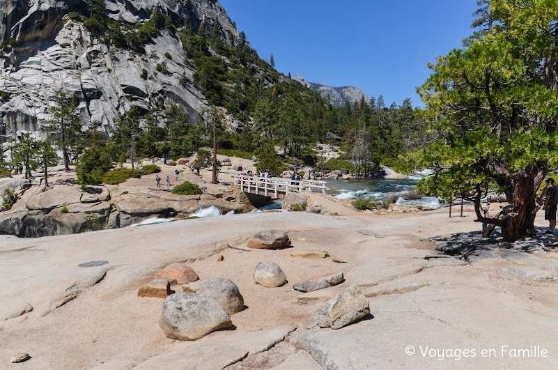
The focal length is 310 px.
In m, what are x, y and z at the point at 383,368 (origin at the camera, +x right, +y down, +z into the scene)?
(1.18, 2.06, 3.50)

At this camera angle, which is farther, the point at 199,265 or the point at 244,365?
the point at 199,265

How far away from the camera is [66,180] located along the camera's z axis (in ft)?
114

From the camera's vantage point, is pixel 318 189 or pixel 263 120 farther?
pixel 263 120

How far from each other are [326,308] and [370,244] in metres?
7.63

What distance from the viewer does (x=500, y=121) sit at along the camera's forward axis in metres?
8.69

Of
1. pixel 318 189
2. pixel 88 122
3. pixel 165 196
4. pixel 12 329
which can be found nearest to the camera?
pixel 12 329

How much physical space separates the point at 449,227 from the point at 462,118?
22.5 feet

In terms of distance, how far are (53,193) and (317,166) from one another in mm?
52138

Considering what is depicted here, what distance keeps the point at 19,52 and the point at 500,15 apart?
104m

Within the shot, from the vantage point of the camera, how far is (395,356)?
3.75 m

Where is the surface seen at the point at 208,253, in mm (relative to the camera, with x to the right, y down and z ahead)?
(-2558, 2508, 11297)

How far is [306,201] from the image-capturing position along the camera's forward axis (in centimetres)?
2317

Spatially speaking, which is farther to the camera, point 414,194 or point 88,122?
point 88,122

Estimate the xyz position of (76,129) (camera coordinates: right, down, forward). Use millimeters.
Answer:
(-29300, -8083, 45062)

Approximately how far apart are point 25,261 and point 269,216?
11.3 m

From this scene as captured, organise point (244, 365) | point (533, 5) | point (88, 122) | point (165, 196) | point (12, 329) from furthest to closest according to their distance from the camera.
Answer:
point (88, 122)
point (165, 196)
point (533, 5)
point (12, 329)
point (244, 365)

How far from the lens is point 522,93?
747 cm

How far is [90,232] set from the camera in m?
15.4

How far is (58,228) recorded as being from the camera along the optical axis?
26703mm

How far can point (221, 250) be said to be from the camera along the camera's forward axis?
11867 mm

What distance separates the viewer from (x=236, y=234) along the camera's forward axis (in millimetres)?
13859

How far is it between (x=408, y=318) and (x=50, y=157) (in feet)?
134
